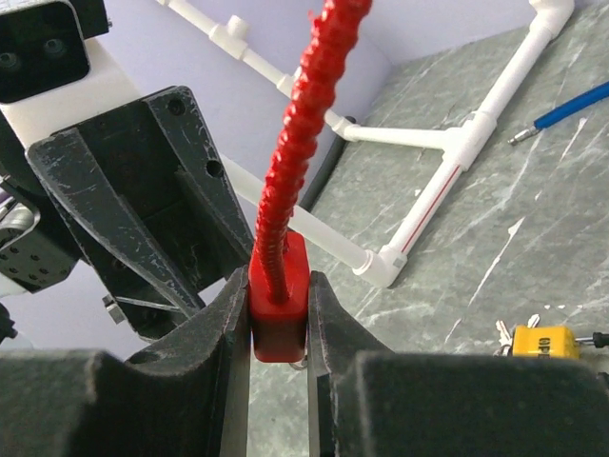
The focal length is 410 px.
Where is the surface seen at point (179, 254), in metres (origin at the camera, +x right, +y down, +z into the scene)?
(-0.062, 0.013, 0.205)

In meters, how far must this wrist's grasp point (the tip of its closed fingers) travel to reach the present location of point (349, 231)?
0.514

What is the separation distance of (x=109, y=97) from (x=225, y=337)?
14.7 centimetres

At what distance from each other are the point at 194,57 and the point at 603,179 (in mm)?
669

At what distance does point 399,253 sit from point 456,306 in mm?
101

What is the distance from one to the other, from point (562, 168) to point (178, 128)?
361mm

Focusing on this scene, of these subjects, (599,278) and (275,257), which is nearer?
(275,257)

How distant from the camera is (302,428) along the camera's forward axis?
49.8cm

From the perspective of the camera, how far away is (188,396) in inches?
1.84

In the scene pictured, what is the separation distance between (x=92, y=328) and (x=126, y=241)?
0.743 metres

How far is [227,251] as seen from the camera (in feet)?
0.604

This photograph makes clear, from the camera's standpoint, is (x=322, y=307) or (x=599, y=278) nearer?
(x=322, y=307)

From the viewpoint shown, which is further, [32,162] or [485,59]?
[485,59]

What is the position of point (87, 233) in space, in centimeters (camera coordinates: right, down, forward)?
(-9.6, 0.2, 18.1)

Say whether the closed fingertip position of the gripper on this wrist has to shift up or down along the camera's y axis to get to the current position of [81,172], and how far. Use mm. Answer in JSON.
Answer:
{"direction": "up", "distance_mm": 41}

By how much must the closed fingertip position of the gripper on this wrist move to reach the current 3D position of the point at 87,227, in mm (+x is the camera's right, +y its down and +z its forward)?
(-80, -19, 15)

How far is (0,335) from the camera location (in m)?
0.451

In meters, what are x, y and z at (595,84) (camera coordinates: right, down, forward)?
(0.289, -0.144, 0.410)

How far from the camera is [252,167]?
32.64 inches

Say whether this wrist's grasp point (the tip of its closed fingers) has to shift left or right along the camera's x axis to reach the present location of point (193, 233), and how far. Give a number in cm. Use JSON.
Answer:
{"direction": "left", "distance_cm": 4.8}

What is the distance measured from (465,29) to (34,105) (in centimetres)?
65.0

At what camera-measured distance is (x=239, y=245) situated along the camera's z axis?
0.572 ft

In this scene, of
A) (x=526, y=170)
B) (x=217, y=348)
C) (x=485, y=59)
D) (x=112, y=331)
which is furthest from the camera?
(x=112, y=331)

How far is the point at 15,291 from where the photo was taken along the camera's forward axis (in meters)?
0.315

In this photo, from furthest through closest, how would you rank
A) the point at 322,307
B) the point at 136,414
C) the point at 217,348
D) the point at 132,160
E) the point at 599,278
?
1. the point at 599,278
2. the point at 132,160
3. the point at 322,307
4. the point at 217,348
5. the point at 136,414

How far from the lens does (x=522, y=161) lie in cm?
43.4

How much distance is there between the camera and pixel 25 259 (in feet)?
0.916
